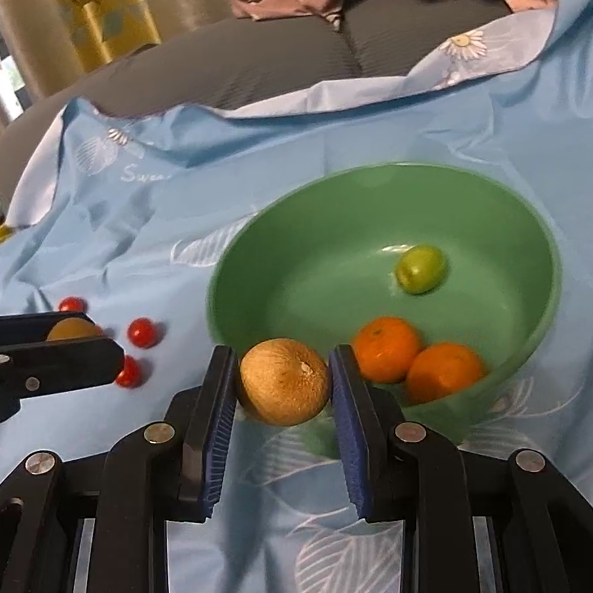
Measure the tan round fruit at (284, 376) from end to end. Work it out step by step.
Real size ≈ 2.5 cm
Edge pixels: (284, 338), (284, 426)
Size in pixels = 426 - 338 = 88 px
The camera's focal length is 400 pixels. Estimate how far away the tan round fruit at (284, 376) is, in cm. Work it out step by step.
Distance from the camera = focal length * real size / size in pixels = 400 * 2.5 / 88 = 11.4 cm
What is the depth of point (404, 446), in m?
0.073
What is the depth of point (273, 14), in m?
0.576
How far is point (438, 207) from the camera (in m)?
0.283
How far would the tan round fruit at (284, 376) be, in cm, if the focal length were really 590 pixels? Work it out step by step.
Distance from the camera = focal length * real size / size in pixels = 590 * 2.5 / 88 = 16.8 cm
